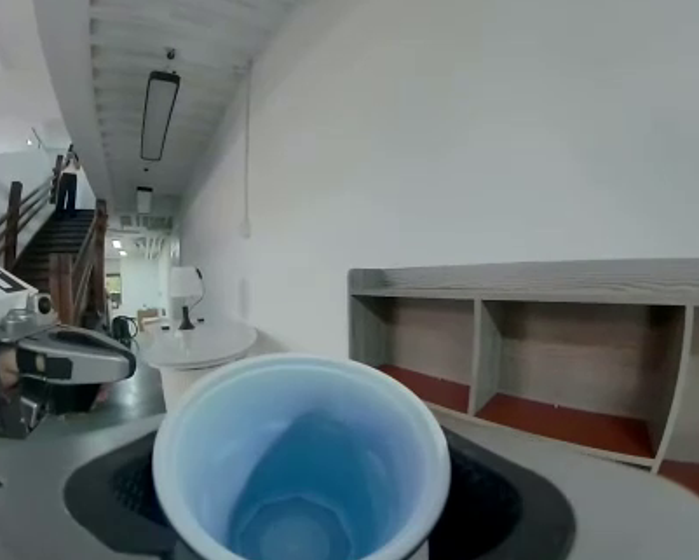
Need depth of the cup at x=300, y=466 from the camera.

Approx. 9 cm

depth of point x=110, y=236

Approx. 364 cm

